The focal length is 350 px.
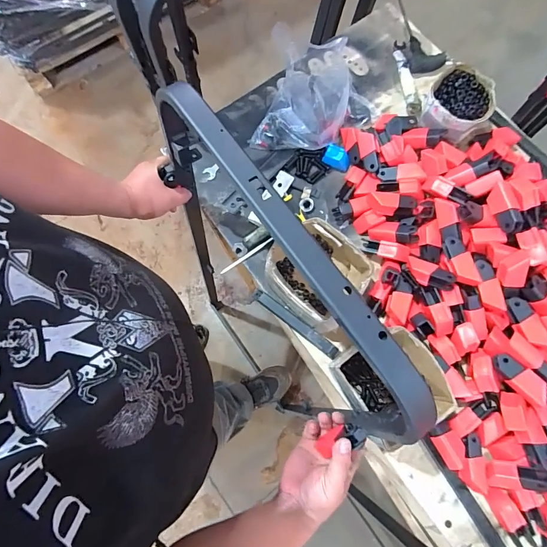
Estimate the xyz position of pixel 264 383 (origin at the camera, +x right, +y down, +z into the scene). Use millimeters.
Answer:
(-31, 389, 1234)

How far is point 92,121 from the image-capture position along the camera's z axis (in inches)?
65.38

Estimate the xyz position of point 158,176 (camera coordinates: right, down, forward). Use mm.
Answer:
(-183, -154, 555)

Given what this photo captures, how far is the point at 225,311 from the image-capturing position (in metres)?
1.41

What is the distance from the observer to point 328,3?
2.662 feet

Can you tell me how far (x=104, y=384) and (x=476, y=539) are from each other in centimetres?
63.4

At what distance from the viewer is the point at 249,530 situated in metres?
0.40

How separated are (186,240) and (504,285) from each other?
122.4 cm

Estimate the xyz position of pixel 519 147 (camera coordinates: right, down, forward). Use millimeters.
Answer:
(498, -254, 698)

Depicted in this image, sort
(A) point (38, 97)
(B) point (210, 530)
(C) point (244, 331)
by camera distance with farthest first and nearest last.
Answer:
(A) point (38, 97) > (C) point (244, 331) > (B) point (210, 530)

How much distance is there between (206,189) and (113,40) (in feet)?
4.99

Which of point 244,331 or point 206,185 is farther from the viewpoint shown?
point 244,331

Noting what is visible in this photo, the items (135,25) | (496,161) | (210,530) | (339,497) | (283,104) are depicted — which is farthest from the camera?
(283,104)

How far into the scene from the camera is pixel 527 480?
528mm

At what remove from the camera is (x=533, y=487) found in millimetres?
522

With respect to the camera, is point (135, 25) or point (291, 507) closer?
point (291, 507)

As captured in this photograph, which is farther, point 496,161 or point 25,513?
point 496,161

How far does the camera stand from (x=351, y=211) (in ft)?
2.15

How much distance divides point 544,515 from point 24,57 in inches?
87.56

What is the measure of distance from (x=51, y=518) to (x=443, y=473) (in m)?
0.59

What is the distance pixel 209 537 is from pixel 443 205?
59.1 centimetres

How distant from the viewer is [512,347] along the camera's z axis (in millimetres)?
549

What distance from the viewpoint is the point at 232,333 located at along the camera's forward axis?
54.93 inches
